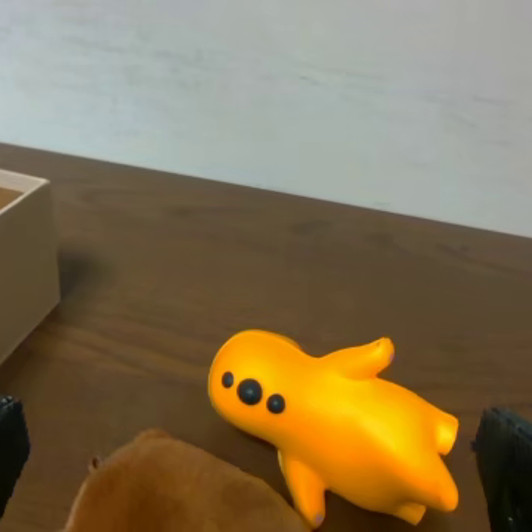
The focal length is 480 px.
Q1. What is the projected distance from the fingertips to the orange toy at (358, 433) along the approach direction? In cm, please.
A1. 10.8 cm

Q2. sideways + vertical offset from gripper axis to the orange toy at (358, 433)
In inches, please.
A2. right: 2.1 in and down: 4.0 in

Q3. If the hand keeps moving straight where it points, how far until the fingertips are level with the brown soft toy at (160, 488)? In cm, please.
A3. 6.7 cm

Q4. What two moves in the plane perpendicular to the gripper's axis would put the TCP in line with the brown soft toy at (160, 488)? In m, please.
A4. left: 0.036 m and down: 0.093 m

